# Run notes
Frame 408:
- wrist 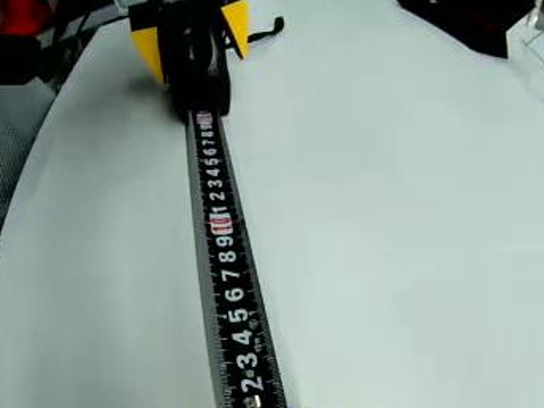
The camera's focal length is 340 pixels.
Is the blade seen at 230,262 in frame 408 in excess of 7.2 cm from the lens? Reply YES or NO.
YES

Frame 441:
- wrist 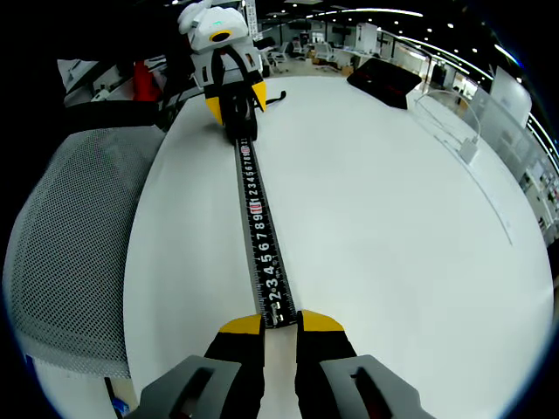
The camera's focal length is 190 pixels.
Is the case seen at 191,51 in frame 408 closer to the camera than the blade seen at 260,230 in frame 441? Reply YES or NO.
NO

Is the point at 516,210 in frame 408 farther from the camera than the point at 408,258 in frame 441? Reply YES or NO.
YES

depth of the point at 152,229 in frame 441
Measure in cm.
18

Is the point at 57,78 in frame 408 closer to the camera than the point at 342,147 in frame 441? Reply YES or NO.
NO

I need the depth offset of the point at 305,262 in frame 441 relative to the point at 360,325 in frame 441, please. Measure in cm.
3

